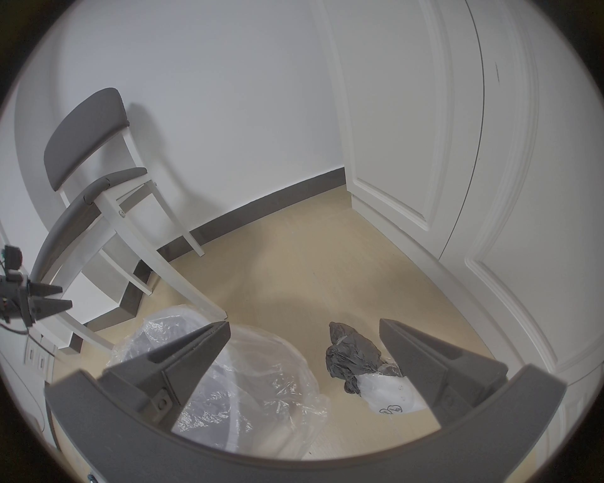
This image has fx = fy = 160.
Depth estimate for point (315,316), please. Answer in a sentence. In this image, the depth of point (315,316) is roughly 37.4 centimeters.
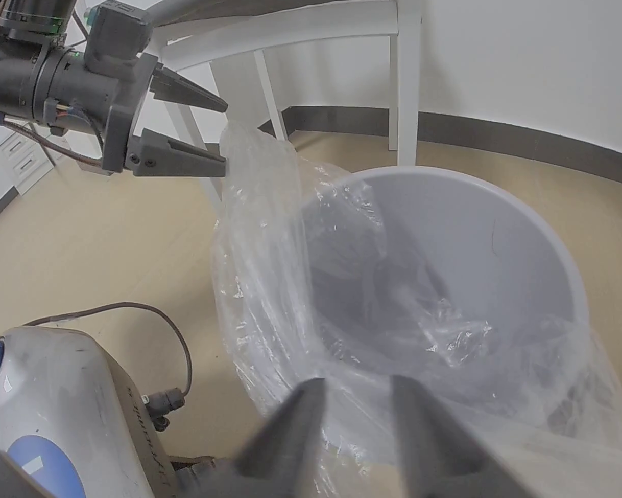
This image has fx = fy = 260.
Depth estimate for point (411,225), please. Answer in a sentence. In this image, the depth of point (411,225) is roughly 24.8 centimeters.
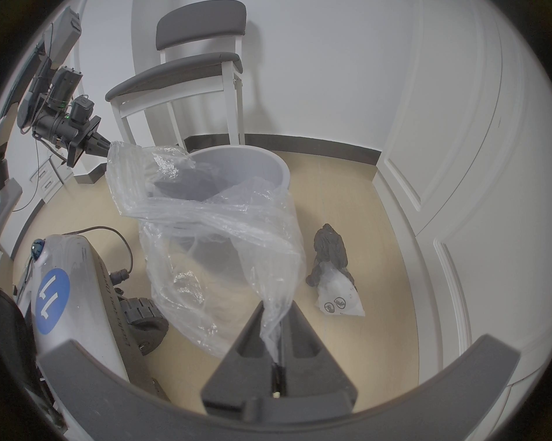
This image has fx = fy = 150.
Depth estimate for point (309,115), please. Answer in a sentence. In this image, the depth of point (309,115) is roughly 65.8 centimeters.
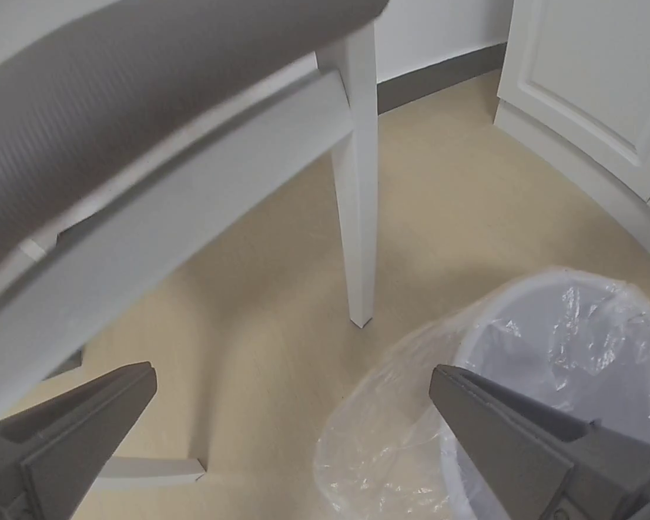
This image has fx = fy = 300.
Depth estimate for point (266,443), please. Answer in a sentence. In this image, the depth of point (266,443) is roughly 39.4 centimeters.
